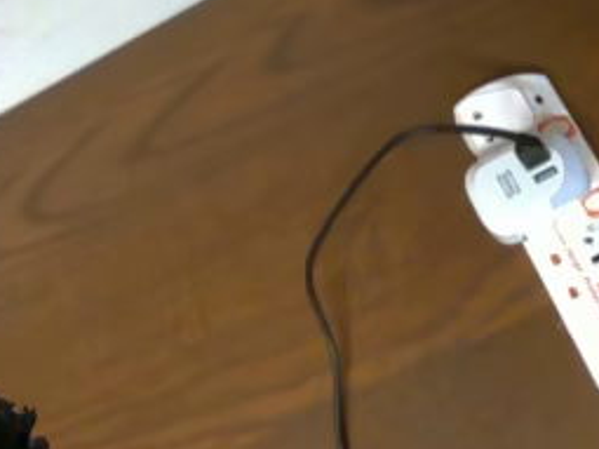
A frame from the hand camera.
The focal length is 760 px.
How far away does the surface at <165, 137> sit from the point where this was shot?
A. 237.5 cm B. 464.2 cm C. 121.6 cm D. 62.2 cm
D
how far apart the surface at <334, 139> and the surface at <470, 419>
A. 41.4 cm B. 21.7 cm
B
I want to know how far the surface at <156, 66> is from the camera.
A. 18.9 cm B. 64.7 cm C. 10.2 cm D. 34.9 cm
B
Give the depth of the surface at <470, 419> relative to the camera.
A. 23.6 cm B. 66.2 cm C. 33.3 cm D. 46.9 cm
D
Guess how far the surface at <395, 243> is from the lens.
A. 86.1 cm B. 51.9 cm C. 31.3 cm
B
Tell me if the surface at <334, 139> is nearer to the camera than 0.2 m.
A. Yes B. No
B
